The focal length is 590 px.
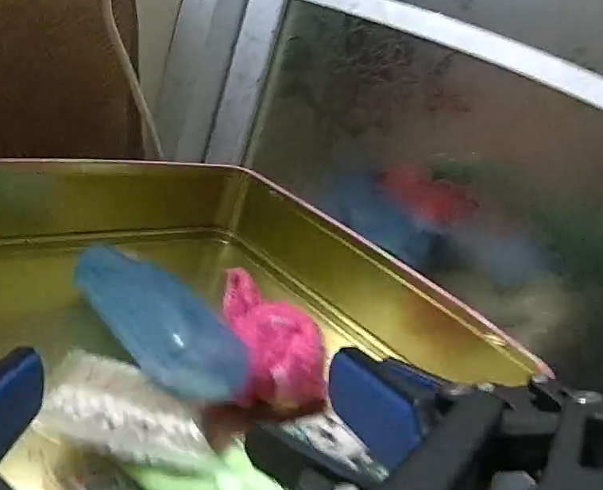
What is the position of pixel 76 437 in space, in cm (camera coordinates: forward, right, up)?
(19.3, -7.9, -7.1)

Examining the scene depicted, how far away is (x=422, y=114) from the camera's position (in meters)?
0.484

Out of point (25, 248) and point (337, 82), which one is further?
point (337, 82)

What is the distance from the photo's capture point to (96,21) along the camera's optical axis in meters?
0.392

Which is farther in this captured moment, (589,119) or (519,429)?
(589,119)

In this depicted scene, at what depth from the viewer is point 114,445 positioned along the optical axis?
19.1 centimetres

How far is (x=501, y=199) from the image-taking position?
46.2cm

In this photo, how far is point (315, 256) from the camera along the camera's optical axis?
421 millimetres

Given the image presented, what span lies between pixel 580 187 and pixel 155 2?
1.328 ft

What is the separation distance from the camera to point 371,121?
509 millimetres

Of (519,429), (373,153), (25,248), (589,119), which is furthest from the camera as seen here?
(373,153)

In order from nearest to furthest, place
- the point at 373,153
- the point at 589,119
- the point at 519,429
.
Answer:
the point at 519,429, the point at 589,119, the point at 373,153

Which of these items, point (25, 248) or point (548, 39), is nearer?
point (25, 248)

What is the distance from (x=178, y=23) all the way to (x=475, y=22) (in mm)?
281

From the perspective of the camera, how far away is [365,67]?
0.502 m

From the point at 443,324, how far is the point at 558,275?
155 mm

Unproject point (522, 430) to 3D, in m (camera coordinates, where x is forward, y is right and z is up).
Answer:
(0.082, 0.035, -0.028)

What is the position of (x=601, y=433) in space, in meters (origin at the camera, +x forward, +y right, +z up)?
(0.082, 0.049, -0.030)

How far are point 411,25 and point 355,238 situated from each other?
0.667ft

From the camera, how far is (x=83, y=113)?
1.344 feet

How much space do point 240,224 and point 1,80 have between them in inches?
8.36

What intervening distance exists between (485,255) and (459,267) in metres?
0.026

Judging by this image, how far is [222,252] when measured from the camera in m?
0.457
